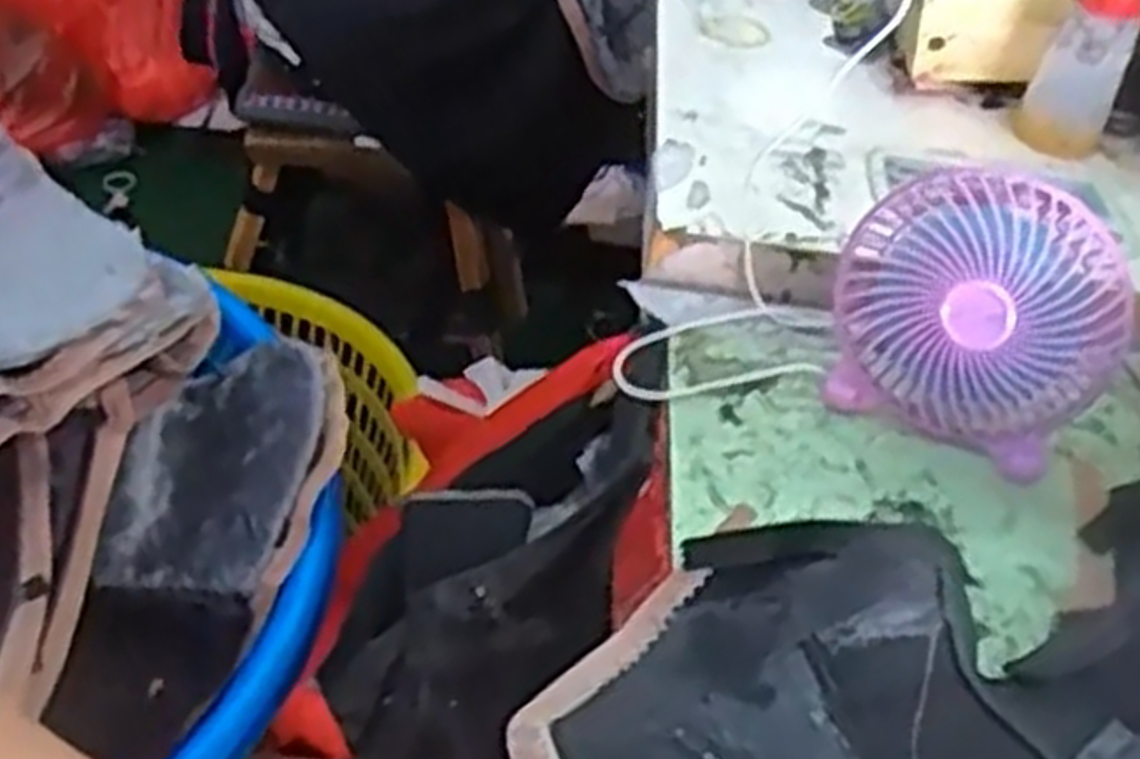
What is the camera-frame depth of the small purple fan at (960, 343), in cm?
64.0
